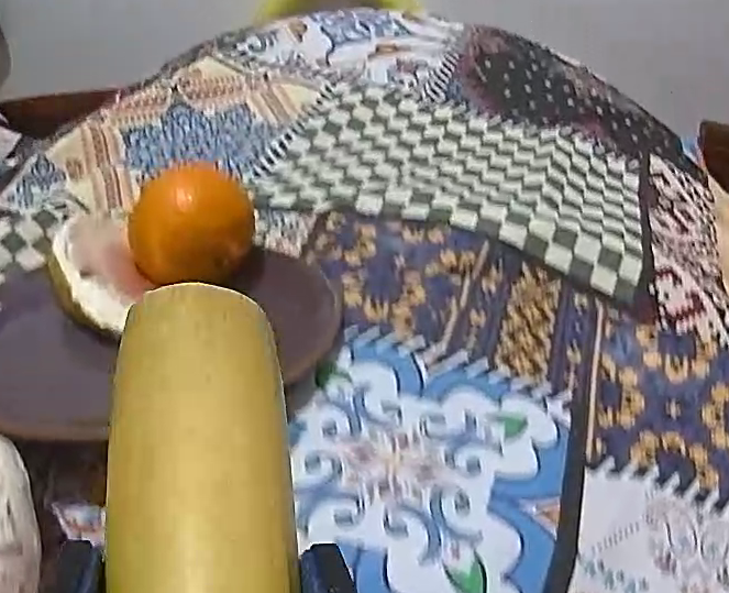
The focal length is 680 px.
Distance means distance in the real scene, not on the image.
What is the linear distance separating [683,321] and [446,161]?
0.669 feet

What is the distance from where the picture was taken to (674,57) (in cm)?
131.3

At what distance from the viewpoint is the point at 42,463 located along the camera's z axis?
0.811 ft

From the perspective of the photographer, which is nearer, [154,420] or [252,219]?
[154,420]

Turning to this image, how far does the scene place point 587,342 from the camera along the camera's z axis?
31.9 cm

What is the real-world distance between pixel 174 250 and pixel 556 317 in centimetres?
18.9

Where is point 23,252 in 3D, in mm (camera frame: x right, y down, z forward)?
(-204, -31, 377)

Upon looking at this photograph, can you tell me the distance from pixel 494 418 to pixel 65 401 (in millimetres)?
180

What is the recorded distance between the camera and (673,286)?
14.88 inches

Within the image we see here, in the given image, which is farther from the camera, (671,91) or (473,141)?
(671,91)

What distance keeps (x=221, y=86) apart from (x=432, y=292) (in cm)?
31.4

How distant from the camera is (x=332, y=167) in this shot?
0.472 m

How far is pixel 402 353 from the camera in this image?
29.5cm

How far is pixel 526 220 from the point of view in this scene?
0.393 meters

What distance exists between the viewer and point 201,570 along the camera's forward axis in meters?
0.098

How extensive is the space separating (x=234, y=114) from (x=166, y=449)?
1.519ft

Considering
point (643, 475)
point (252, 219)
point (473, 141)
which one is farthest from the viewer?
point (473, 141)

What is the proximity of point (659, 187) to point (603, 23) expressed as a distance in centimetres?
99.2

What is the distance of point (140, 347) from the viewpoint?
134 mm

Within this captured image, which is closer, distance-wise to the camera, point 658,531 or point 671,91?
point 658,531

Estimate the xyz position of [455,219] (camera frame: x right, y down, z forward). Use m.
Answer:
(0.054, -0.045, 0.394)

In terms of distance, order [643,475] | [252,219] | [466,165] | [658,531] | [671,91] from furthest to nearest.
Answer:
[671,91] → [466,165] → [252,219] → [643,475] → [658,531]

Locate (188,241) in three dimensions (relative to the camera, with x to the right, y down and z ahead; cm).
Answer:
(-8.3, -2.7, 31.9)
